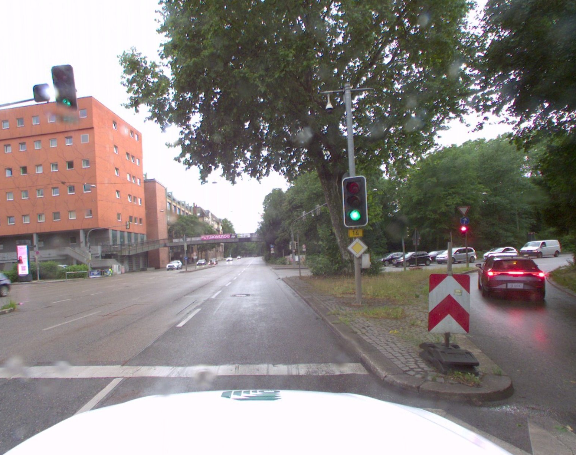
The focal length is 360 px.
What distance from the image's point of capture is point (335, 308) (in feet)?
29.1

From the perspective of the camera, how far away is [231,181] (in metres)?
25.8

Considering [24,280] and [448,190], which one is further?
[448,190]

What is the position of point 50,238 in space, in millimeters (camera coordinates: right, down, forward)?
(-40404, 1798, 56548)

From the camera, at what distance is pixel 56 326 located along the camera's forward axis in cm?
796

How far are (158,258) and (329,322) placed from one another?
73.7 m

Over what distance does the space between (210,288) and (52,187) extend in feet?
167

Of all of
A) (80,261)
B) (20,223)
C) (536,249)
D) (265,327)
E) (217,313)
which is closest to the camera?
(265,327)

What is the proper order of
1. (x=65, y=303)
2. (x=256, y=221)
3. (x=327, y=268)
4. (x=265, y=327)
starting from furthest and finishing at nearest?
(x=256, y=221), (x=327, y=268), (x=65, y=303), (x=265, y=327)

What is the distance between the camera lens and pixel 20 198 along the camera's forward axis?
5422cm

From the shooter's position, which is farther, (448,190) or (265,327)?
(448,190)

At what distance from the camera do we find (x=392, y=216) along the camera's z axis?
67452 millimetres

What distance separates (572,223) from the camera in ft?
72.4

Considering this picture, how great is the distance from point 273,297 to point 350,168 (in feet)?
17.8

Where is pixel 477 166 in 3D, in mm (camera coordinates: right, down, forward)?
(30057, -9521, 63491)

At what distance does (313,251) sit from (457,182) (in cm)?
2378

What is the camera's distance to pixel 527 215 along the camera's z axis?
7121cm

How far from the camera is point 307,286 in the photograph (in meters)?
15.8

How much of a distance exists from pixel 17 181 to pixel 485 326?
67.5 metres

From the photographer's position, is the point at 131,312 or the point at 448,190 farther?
the point at 448,190

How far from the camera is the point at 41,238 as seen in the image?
56.7 m

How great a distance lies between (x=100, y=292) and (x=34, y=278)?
104 feet

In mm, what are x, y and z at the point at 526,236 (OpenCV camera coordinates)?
(37238, 1740, 62456)
